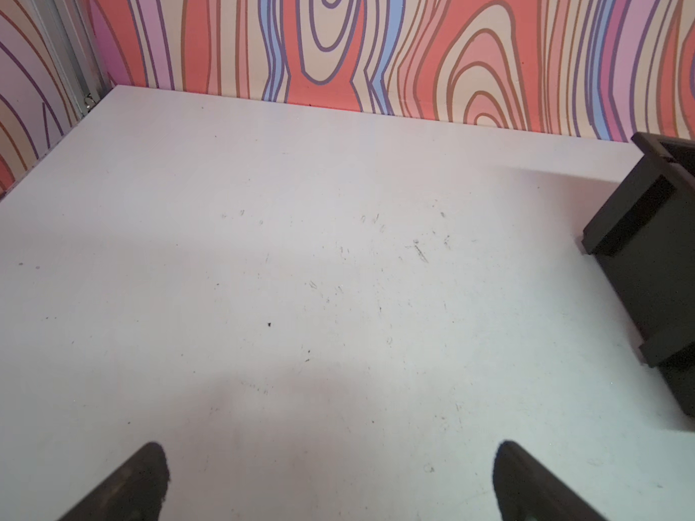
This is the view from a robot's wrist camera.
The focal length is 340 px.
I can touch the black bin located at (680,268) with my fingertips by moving 20.9 centimeters right, 0.1 centimeters up and 11.4 centimeters forward.
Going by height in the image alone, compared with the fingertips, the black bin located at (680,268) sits higher.
